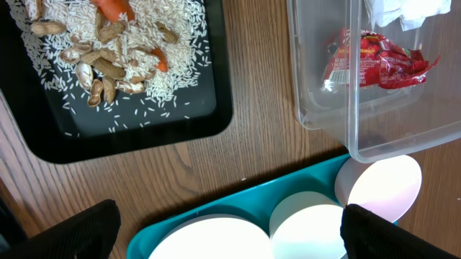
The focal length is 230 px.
To line the gripper up with the white napkin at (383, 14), it needs to move 0.157 m right.
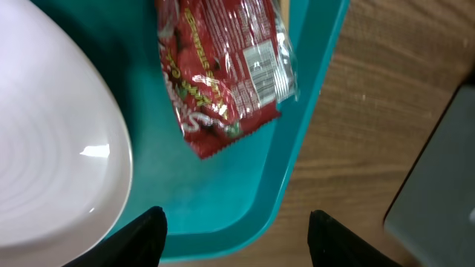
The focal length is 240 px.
To line the gripper up with the plate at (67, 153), it needs to move 0.099 m left.
